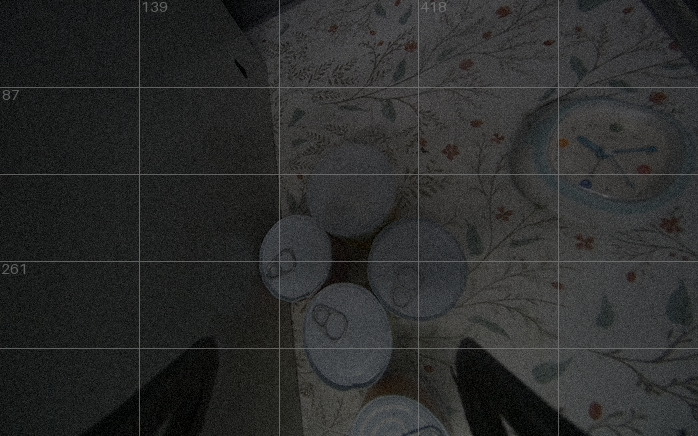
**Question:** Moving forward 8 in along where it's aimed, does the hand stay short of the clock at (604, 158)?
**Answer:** no

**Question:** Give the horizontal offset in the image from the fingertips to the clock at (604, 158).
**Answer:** 8.6 in to the right

